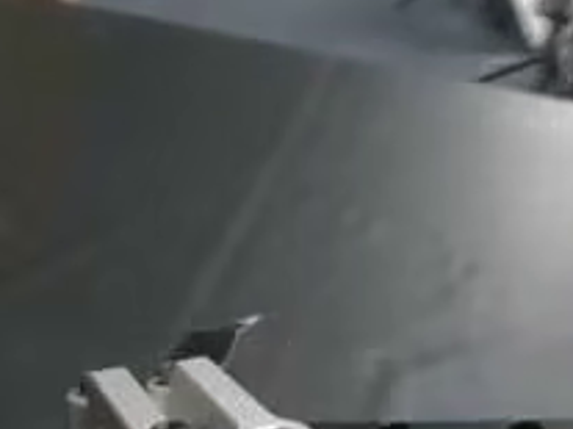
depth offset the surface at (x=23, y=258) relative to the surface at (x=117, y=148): -10 cm
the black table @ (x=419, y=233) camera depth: 47 cm
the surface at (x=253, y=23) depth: 306 cm
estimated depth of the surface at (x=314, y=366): 38 cm
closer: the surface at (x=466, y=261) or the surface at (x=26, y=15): The surface at (x=466, y=261)
